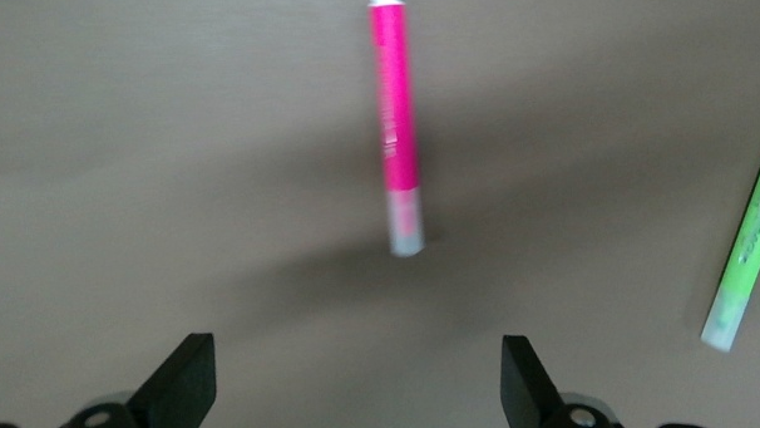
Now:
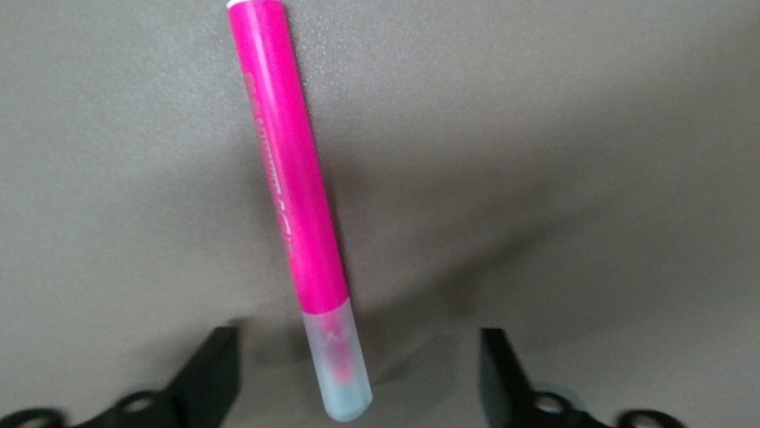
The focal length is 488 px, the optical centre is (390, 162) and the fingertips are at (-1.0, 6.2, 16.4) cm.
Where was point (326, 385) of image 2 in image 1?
[396, 234]
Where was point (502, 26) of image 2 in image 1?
[553, 27]
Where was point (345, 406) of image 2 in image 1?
[406, 247]
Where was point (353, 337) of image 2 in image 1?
[419, 210]
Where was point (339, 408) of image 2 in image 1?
[401, 248]
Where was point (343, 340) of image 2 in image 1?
[412, 210]
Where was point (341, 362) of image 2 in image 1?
[408, 221]
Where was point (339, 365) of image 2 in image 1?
[406, 223]
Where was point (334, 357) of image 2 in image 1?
[404, 218]
